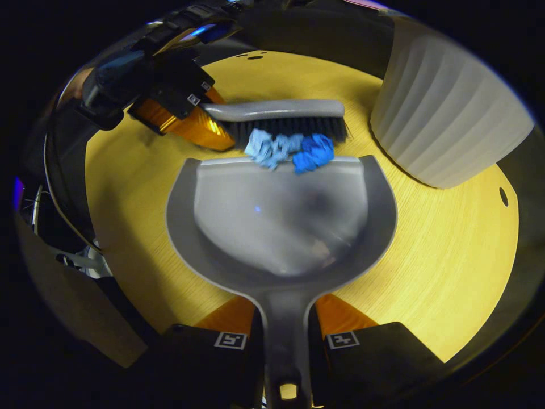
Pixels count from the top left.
Query: Depth to the surface at (318, 325), please. Answer in m.
Result: around 0.077 m
Query: Estimate how far from the lens the blue paper @ (313, 153) is. Answer in m.
Result: around 0.176 m
Query: distance from the pan @ (280, 220) to the blue paper @ (313, 153), in m?
Result: around 0.084 m
Query: I'd like the distance from the camera to the pan @ (280, 220). Answer in m.
Result: around 0.178 m
Query: how far away is the surface at (346, 208) from the camera in this shot
Answer in m.
Result: around 0.174 m
Query: Estimate the distance from the camera to the surface at (214, 170). Answer in m.
Result: around 0.199 m
Query: How far from the camera would you say the surface at (307, 126) is, in m?
Result: around 0.187 m
